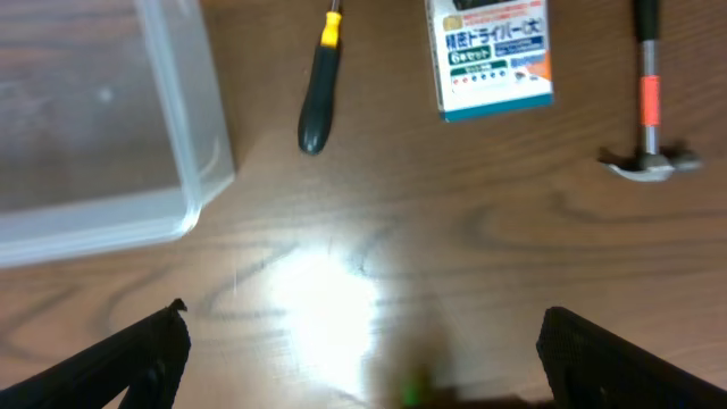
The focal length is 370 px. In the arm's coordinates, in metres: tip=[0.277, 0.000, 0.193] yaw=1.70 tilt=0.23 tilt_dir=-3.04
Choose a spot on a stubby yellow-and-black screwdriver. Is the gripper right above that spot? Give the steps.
Stubby yellow-and-black screwdriver: pixel (316, 114)
Where the gripper would land: (359, 195)
Offset right in the picture ≈ -0.031 m
Offset up in the picture ≈ 0.063 m
Picture right, in the arm's axes = (cos(yaw), sin(yaw)) = (cos(1.70), sin(1.70)) = (-0.129, 0.992)
Picture up, in the arm's axes = (-sin(yaw), cos(yaw)) = (-0.992, -0.129)
Move = offset right × picture right + offset up × picture up = -0.031 × (-0.129, 0.992) + 0.063 × (-0.992, -0.129) = (-0.058, -0.039) m
Target = tip + move = (0.277, 0.000) + (-0.058, -0.039) = (0.219, -0.039) m
Distance to move = √((-0.058)² + (-0.039)²) = 0.070 m
Lined up (within 0.02 m)? 0.070 ≥ 0.02, so no
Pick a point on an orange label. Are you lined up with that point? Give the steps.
Orange label: pixel (650, 81)
Where the gripper would land: (359, 195)
Offset right in the picture ≈ 0.210 m
Offset up in the picture ≈ 0.089 m
Picture right, in the arm's axes = (cos(yaw), sin(yaw)) = (cos(1.70), sin(1.70)) = (-0.129, 0.992)
Picture up, in the arm's axes = (-sin(yaw), cos(yaw)) = (-0.992, -0.129)
Move = offset right × picture right + offset up × picture up = 0.210 × (-0.129, 0.992) + 0.089 × (-0.992, -0.129) = (-0.115, 0.197) m
Target = tip + move = (0.277, 0.000) + (-0.115, 0.197) = (0.162, 0.197) m
Distance to move = √((-0.115)² + 0.197²) = 0.228 m
Lined up (within 0.02 m)? 0.228 ≥ 0.02, so no
